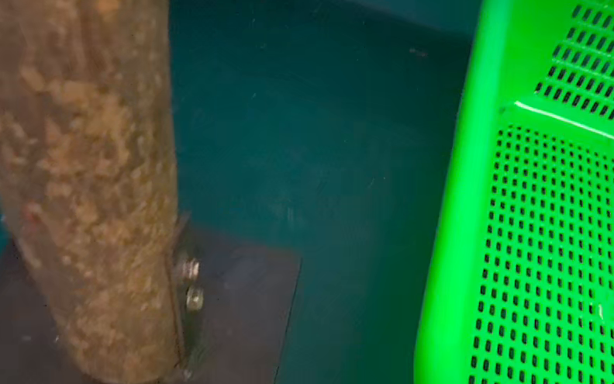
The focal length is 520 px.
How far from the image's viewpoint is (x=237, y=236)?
11.37 inches

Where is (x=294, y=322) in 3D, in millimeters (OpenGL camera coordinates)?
(-6, -64, -262)

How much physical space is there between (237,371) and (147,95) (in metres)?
0.143

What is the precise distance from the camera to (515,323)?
0.903 ft

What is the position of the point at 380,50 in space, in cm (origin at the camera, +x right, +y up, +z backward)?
(5.6, 9.4, -41.9)

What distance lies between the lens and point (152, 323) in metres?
0.191

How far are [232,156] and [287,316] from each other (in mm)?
107

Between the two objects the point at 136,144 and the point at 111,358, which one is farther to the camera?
the point at 111,358

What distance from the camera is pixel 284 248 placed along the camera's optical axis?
11.33 inches

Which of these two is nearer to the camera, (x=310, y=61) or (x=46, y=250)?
(x=46, y=250)

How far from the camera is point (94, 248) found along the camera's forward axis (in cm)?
15.3

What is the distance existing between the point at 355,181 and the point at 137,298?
0.182m

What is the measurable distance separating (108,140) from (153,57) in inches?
0.83

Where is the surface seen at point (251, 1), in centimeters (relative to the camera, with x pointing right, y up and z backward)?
(-4.0, 12.5, -42.6)

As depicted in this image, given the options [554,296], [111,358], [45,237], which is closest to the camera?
[45,237]

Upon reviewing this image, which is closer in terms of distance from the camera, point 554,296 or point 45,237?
point 45,237

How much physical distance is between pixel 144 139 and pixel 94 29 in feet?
0.096

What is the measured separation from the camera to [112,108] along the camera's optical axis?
130 mm

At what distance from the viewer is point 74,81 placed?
0.122m

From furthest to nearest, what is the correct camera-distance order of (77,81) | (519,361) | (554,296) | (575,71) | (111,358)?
(575,71) → (554,296) → (519,361) → (111,358) → (77,81)

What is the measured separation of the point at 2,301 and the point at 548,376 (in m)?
0.273

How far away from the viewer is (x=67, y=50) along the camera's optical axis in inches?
4.65

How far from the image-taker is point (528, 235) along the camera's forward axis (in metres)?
0.318
